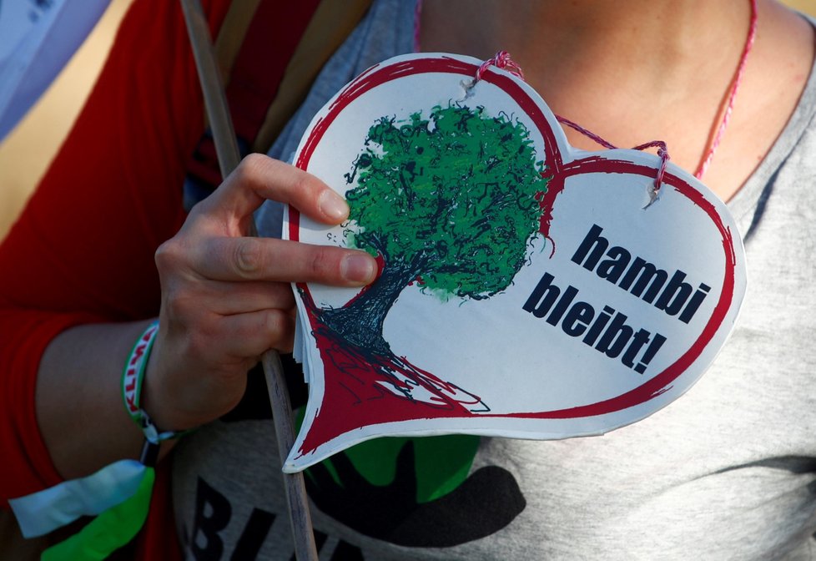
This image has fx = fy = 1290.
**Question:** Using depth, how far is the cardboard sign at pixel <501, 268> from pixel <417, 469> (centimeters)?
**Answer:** 14.9 cm

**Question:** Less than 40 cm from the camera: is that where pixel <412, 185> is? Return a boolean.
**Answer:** false

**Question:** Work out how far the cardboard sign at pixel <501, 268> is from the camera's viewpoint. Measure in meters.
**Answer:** 0.567 m

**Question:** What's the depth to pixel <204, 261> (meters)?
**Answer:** 0.591 m

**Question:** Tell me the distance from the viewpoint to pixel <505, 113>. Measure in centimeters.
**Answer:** 57.8 cm

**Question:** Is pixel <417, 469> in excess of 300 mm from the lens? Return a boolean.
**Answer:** true

